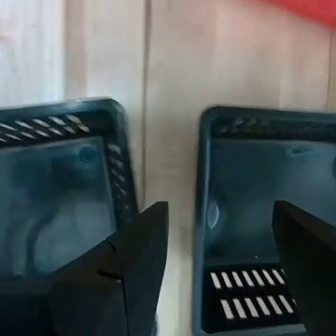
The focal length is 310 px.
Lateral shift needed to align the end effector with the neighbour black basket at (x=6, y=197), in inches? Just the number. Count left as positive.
+4.6
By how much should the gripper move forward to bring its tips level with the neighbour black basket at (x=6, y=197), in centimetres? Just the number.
5.4
